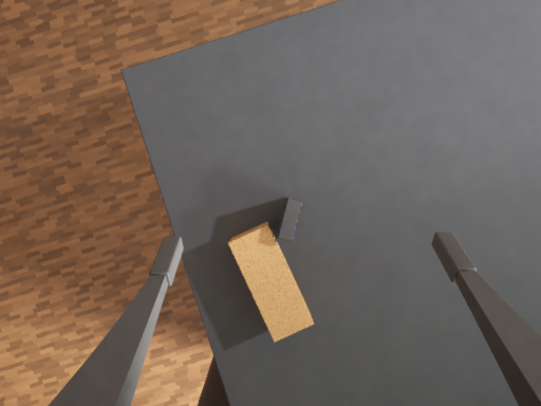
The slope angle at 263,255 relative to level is 0°.
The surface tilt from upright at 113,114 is 90°.
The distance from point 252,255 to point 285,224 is 2.7 inches.
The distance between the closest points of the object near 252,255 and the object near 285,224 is 0.2 inches.
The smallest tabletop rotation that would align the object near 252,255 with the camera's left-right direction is 65°.
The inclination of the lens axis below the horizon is 88°.
